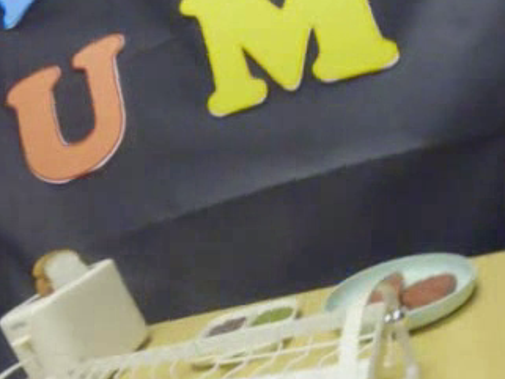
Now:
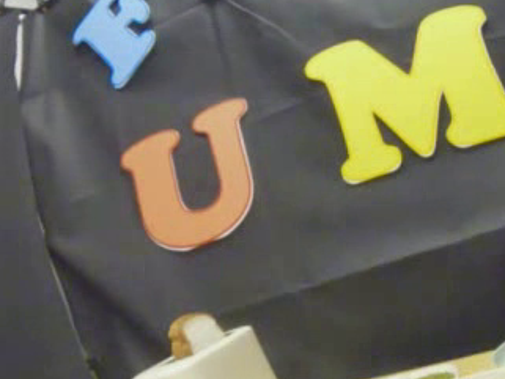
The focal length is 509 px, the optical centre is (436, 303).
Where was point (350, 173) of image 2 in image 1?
[216, 106]
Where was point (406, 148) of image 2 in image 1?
[272, 81]
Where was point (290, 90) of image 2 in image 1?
[165, 26]
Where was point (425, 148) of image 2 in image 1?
[290, 82]
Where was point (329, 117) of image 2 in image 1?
[200, 51]
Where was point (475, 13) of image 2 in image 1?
out of view
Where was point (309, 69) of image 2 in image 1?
[183, 6]
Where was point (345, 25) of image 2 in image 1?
out of view
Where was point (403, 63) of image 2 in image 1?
out of view
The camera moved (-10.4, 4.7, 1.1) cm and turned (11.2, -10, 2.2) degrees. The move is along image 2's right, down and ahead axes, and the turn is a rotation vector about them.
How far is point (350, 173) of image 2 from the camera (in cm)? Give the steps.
Match in image 1: (216, 106)
Lens distortion: too large to triangulate
Estimated depth ≈ 89.4 cm
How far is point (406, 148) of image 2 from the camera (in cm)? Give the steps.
Match in image 1: (272, 81)
Lens distortion: too large to triangulate
Estimated depth ≈ 87.2 cm
